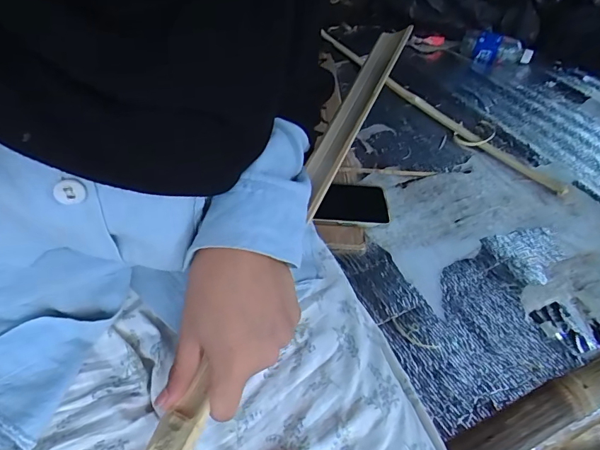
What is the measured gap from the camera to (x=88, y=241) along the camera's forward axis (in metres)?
0.256

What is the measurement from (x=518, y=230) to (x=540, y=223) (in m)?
0.050

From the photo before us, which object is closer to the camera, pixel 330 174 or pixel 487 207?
pixel 330 174

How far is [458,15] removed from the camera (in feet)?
3.351

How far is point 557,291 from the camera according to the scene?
1.901 feet

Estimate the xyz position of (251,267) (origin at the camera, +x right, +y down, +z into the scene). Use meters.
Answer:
(-0.031, 0.027, 0.273)

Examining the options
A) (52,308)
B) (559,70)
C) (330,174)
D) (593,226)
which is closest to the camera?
(52,308)

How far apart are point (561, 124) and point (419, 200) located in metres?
0.372

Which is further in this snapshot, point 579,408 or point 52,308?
point 579,408

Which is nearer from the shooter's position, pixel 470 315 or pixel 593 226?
pixel 470 315

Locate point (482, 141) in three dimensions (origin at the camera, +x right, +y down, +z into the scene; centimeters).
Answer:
(32.6, -15.0, 78.3)

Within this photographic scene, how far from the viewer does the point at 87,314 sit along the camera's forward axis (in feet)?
0.998

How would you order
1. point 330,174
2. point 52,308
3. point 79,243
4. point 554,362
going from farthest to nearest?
point 554,362, point 330,174, point 52,308, point 79,243

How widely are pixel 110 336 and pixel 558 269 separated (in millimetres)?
573

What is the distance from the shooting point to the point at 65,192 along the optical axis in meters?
0.226

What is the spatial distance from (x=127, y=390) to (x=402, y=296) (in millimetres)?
353

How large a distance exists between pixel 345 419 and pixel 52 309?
226mm

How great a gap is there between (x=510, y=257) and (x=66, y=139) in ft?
1.909

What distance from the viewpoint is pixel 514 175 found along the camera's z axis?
702 mm

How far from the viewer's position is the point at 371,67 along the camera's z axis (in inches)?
16.97

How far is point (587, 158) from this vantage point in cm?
76.1

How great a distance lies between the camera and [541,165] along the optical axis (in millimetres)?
753

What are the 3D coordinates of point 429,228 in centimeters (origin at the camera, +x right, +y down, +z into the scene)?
(19.4, 0.6, 65.1)
